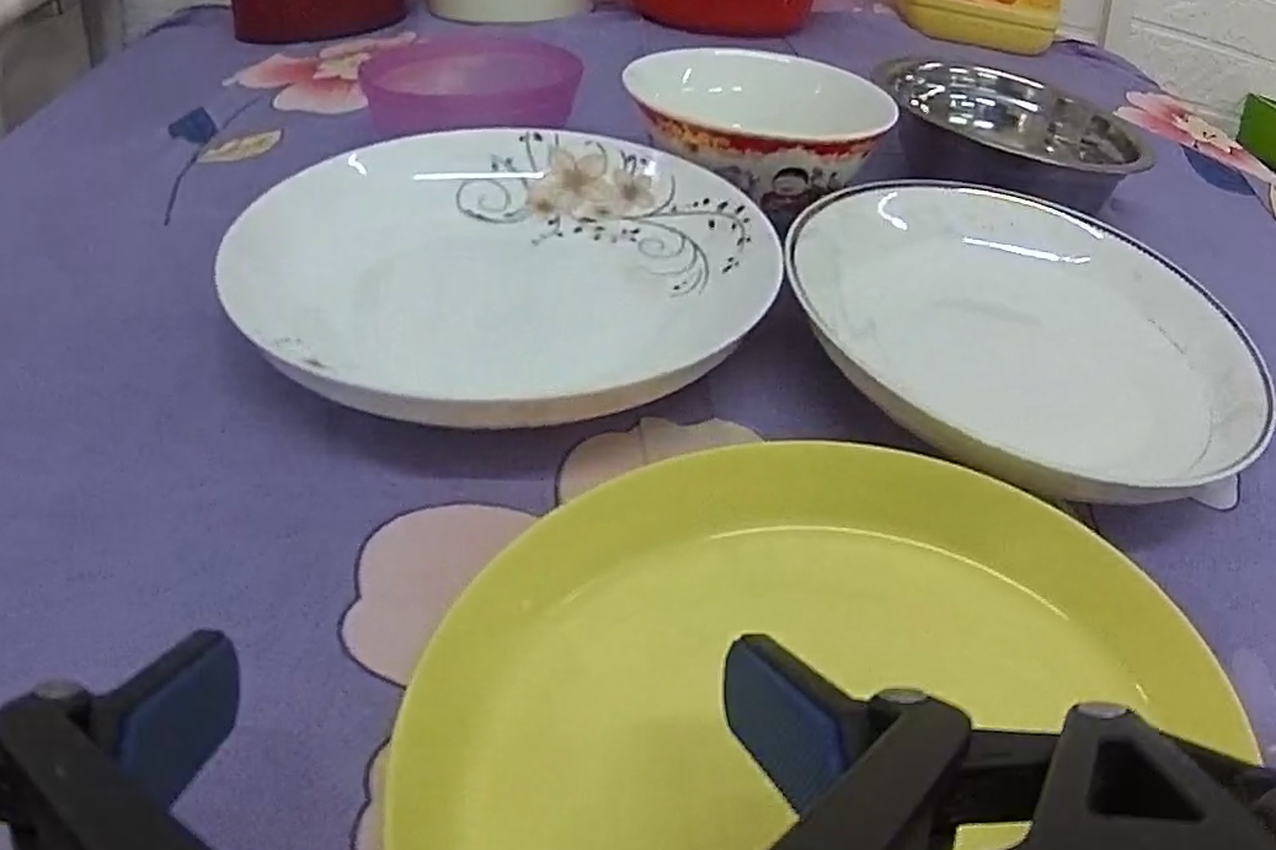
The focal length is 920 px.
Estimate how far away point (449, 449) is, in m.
0.249
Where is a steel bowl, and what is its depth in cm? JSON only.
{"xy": [1040, 131], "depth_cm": 38.4}
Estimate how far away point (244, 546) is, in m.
0.221
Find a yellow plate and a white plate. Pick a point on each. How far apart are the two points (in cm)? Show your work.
Yellow plate: at (562, 753), depth ≈ 17.3 cm
White plate: at (473, 274), depth ≈ 31.6 cm
Offset across the image ≈ 11.9 cm
Depth offset = 31.6 − 17.3 = 14.3 cm
Straight-line distance = √(offset across the image² + depth offset²) = √(11.9² + 14.3²) = 18.6 cm
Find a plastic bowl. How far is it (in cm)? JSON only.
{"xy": [542, 91], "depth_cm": 35.7}
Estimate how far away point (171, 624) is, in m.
0.201
